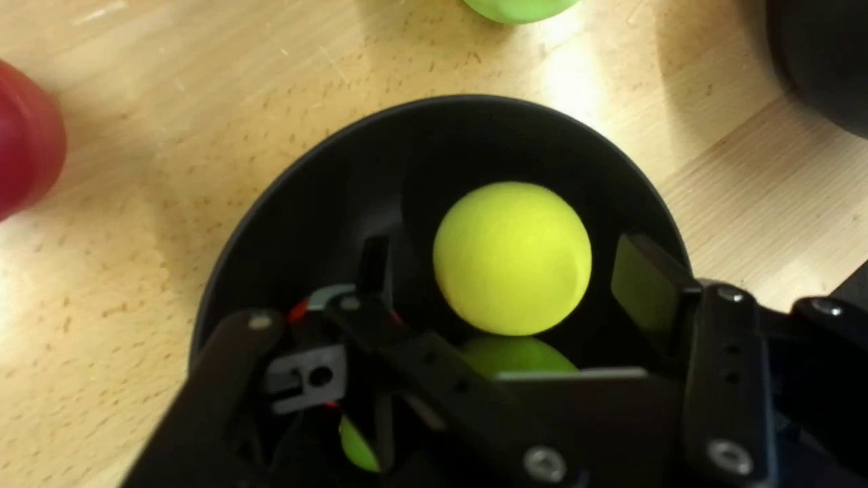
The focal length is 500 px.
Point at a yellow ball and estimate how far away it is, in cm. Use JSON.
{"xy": [512, 257], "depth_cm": 17.2}
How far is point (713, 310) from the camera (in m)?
0.11
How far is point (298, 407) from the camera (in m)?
0.11
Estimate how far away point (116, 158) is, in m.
0.18
